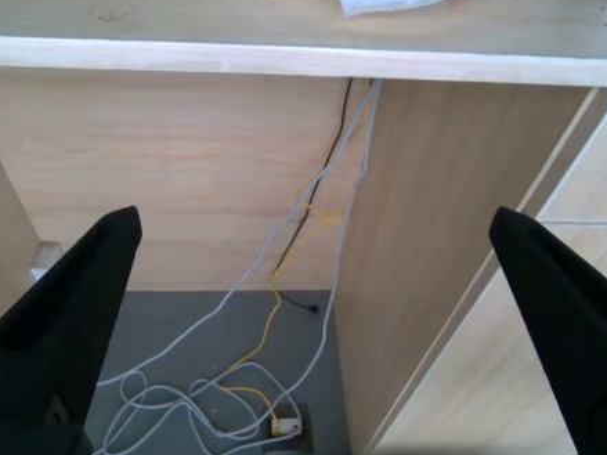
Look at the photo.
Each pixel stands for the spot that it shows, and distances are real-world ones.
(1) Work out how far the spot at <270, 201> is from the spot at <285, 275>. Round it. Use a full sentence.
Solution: The actual distance between the spot at <270, 201> and the spot at <285, 275> is close to 28 centimeters.
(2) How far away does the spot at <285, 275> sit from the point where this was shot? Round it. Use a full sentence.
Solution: In this image, the depth of the spot at <285, 275> is roughly 126 centimeters.
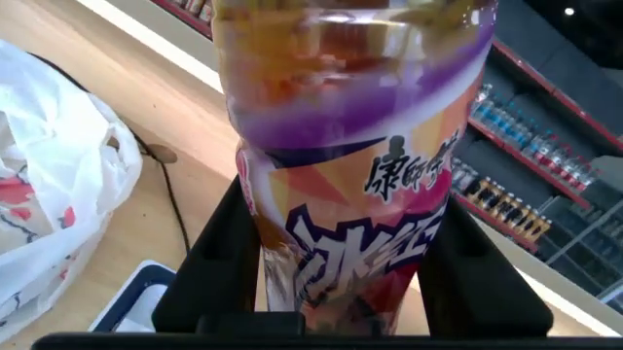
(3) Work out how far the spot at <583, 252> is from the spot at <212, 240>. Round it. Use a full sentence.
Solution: The actual distance between the spot at <583, 252> and the spot at <212, 240> is close to 295 centimeters.
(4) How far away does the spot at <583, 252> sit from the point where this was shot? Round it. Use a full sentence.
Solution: In this image, the depth of the spot at <583, 252> is roughly 221 centimeters.
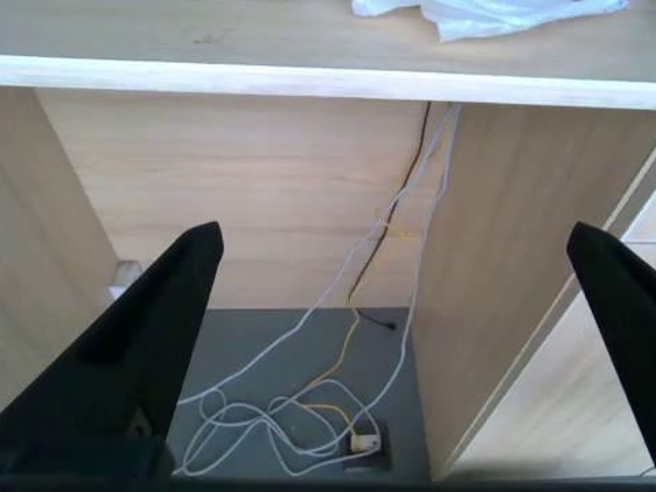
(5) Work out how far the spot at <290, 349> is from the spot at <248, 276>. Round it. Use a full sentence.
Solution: The actual distance between the spot at <290, 349> and the spot at <248, 276> is close to 23 centimeters.
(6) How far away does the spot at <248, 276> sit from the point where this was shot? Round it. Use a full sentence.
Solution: In this image, the depth of the spot at <248, 276> is roughly 123 centimeters.
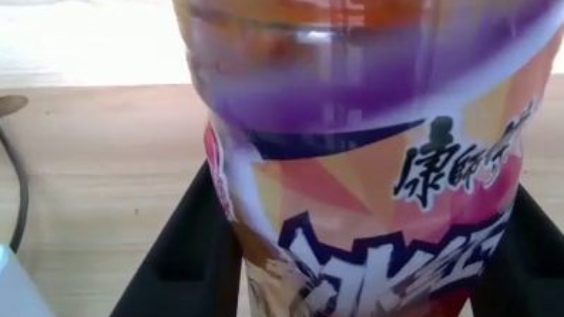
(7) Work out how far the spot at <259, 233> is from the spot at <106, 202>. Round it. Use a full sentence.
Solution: The actual distance between the spot at <259, 233> and the spot at <106, 202> is close to 28 centimeters.
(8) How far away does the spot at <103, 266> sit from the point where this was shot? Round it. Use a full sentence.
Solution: In this image, the depth of the spot at <103, 266> is roughly 29 centimeters.
